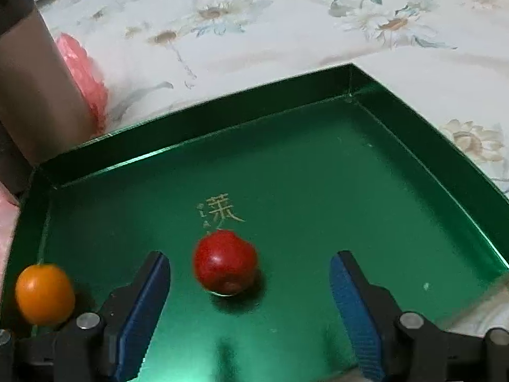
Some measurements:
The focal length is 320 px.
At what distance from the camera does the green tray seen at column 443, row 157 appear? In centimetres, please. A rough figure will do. Around 19 cm.
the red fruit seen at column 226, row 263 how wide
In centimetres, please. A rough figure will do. Around 4 cm.
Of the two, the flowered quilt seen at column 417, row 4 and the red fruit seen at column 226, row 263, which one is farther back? The flowered quilt.
